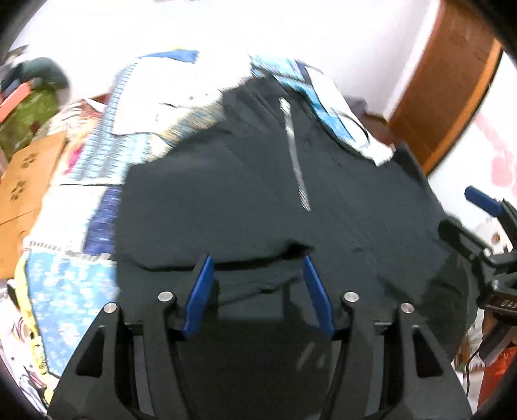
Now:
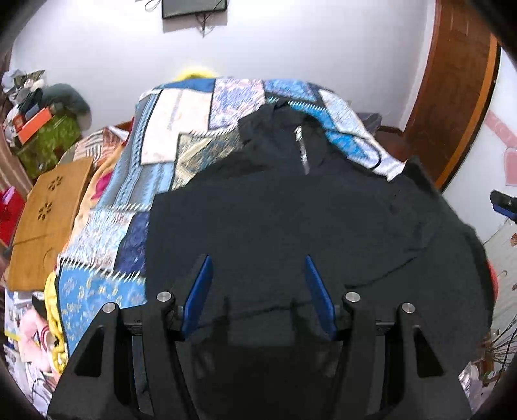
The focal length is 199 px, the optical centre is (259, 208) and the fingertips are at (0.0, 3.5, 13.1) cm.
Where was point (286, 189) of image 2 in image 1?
[270, 165]
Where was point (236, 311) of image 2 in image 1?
[224, 294]
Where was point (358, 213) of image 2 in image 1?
[346, 195]
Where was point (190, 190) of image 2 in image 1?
[166, 162]
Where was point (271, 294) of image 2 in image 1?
[258, 276]
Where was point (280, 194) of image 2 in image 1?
[264, 170]
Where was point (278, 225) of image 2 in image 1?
[262, 203]
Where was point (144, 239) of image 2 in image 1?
[114, 217]
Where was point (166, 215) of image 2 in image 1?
[141, 191]
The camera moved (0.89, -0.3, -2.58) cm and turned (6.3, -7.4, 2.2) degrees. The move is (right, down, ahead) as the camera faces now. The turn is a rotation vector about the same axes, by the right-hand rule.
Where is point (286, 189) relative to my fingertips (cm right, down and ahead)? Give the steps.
Match in image 1: (270, 165)
Lens distortion: small
With the camera's turn undone = (270, 165) rotated by (-6.3, 7.4, -2.2) degrees = (294, 186)
Disparity in x = 294 − 286 = 8 px, too small to triangulate
Estimated depth ≈ 29.5 cm
Right of the camera = (x − centre x) × depth / focal length = (286 − 259) × 29.5 / 199 = 4.0 cm
Down from the camera = (y − centre y) × depth / focal length = (189 − 208) × 29.5 / 199 = -2.8 cm
From the fingertips = (right, down, depth) − fingertips = (4.0, -2.8, 29.5) − (0.0, 3.5, 13.1) = (4.0, -6.3, 16.4) cm
Is that point where the fingertips would close? no
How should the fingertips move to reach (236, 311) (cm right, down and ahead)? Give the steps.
Match in image 1: (224, 294)
Lens distortion: too large to triangulate
Estimated depth ≈ 18.1 cm
Right of the camera ≈ -2.3 cm
Down from the camera ≈ 10.4 cm
From the fingertips = (right, down, depth) − fingertips = (-2.3, 10.4, 18.1) − (0.0, 3.5, 13.1) = (-2.3, 6.9, 5.0) cm
Is that point where the fingertips would close? no
